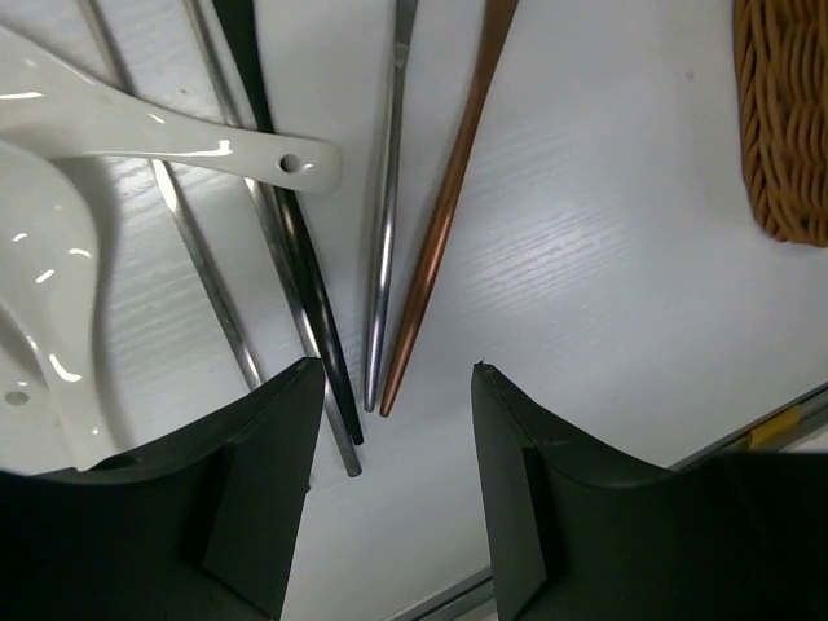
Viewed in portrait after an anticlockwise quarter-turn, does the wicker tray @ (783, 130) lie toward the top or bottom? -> Top.
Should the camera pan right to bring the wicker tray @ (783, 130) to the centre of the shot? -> Yes.
